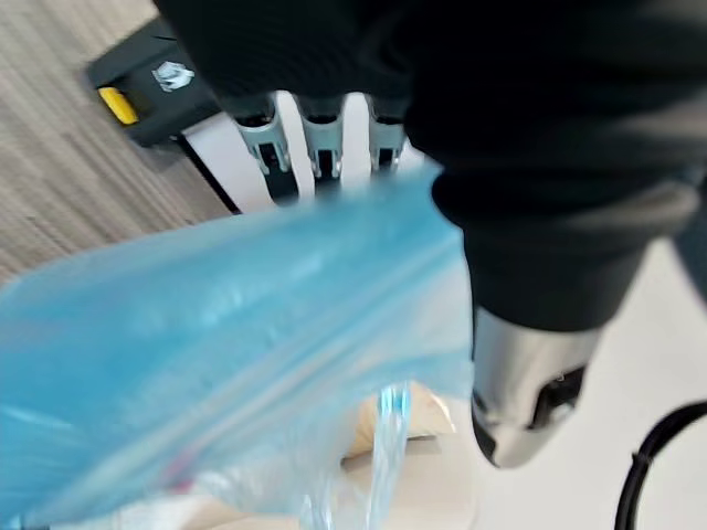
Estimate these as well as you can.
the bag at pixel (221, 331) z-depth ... 17.1 cm.
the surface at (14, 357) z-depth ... 15.3 cm.
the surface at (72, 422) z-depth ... 16.0 cm.
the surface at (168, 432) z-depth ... 17.1 cm.
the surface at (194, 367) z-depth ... 16.0 cm.
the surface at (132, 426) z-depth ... 16.5 cm.
